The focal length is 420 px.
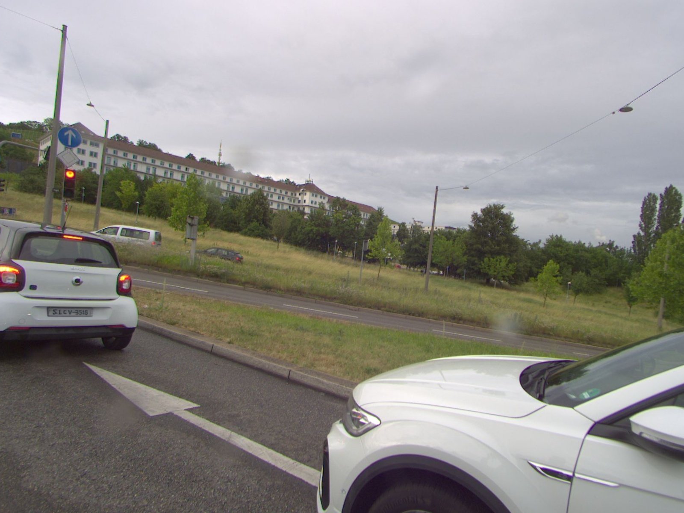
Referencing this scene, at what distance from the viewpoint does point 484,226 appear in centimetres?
7458

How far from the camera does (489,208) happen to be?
75.6 metres

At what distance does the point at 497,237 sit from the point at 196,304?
70.0 m

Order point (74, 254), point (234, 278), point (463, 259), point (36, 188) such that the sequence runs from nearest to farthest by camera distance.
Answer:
point (74, 254) < point (234, 278) < point (463, 259) < point (36, 188)

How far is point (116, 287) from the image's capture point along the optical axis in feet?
18.2

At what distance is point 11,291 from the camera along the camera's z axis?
4.75 meters

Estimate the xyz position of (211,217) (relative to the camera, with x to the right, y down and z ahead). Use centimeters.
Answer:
(-1842, -537, 6159)

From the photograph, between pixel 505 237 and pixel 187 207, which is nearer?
pixel 187 207

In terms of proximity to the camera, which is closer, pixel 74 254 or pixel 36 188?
pixel 74 254

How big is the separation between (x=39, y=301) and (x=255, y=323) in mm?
4624

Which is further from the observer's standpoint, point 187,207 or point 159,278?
point 187,207

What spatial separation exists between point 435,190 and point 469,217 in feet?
125

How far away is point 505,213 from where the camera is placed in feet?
254

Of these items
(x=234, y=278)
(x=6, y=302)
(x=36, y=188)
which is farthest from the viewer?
(x=36, y=188)

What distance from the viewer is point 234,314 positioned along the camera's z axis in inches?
427

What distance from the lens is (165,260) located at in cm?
2171

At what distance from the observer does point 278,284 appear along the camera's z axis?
20910mm

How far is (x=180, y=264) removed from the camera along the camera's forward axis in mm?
21602

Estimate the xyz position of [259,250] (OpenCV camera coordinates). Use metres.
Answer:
(-10.56, -0.69, 55.27)

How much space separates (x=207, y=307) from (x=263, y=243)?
227 ft

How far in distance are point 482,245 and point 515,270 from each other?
7282mm

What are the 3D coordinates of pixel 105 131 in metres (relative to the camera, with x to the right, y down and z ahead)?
(-22.15, -11.32, 41.57)

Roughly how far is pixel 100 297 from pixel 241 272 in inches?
665
